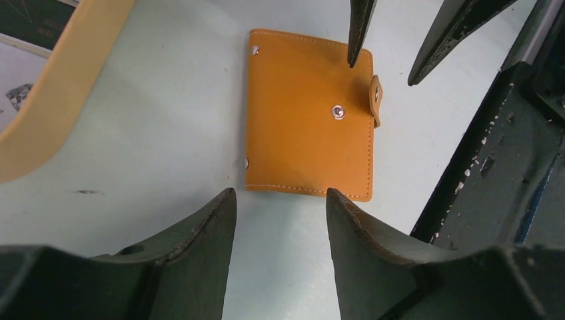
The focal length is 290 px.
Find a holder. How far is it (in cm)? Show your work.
Location: (310, 123)
Edge pixels: (246, 108), (380, 122)
Apparent span = √((380 - 246)² + (122 - 108)²) = 135 px
Actual span ≈ 8.6 cm
Distance = focal length × actual span / apparent span = 290 × 8.6 / 135 = 18.5 cm
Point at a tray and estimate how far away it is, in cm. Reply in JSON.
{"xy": [60, 100], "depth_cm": 13.1}
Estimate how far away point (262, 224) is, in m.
0.17
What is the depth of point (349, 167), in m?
0.17
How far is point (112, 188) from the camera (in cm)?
15.4
